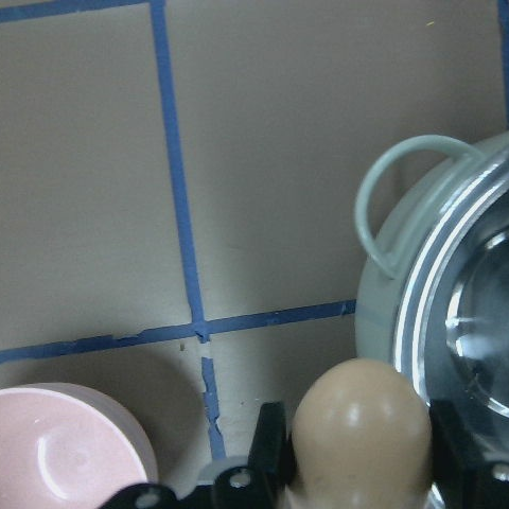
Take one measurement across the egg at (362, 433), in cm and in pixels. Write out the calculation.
Physical size ≈ 4.0 cm
Opposite edges: (292, 433), (429, 433)
Size in the image = 429 − 292 = 137 px
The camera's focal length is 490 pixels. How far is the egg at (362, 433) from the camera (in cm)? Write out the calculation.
Depth = focal length × physical size ÷ size in the image = 490 × 4.0 ÷ 137 = 14.3 cm
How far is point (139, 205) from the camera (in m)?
0.35
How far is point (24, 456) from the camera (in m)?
0.35
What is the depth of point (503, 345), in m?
0.32
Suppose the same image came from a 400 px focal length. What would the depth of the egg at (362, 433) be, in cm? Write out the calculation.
Depth = focal length × physical size ÷ size in the image = 400 × 4.0 ÷ 137 = 11.7 cm
